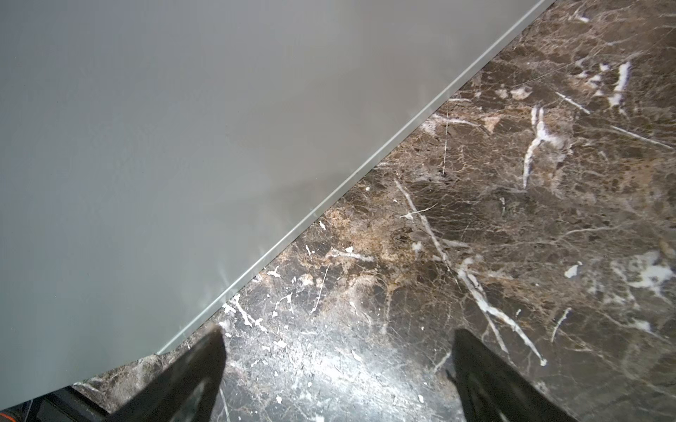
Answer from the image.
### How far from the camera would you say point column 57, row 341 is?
14.8 cm.

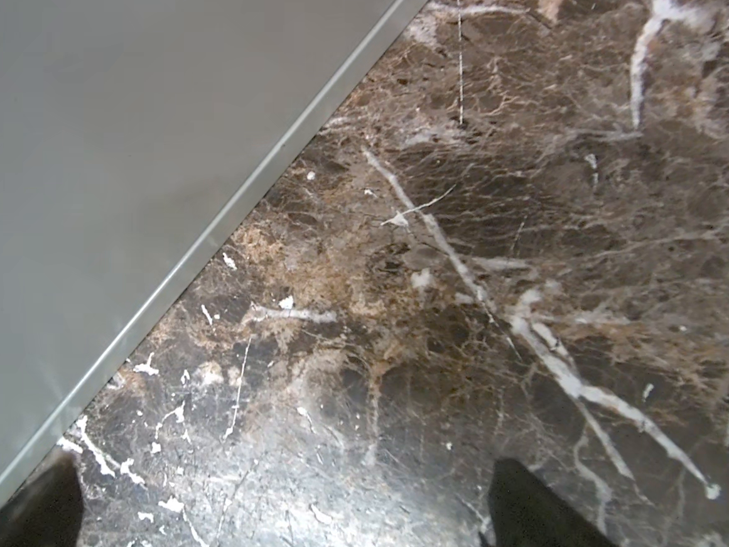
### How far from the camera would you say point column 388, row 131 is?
19.8 cm.

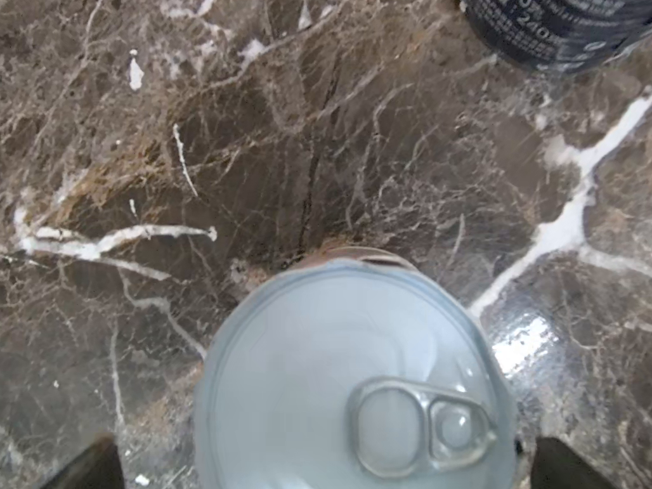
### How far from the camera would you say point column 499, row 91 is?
15.3 cm.

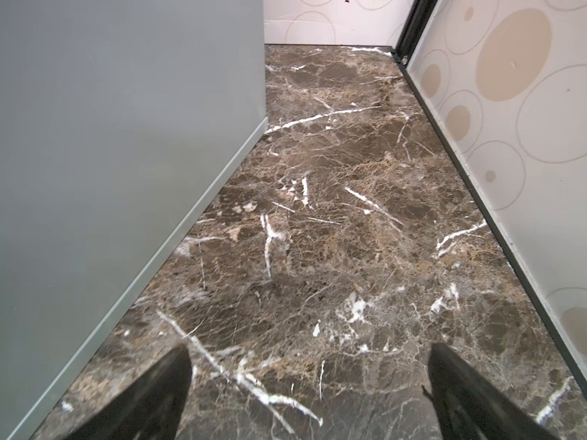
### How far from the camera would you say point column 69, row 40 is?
11.9 cm.

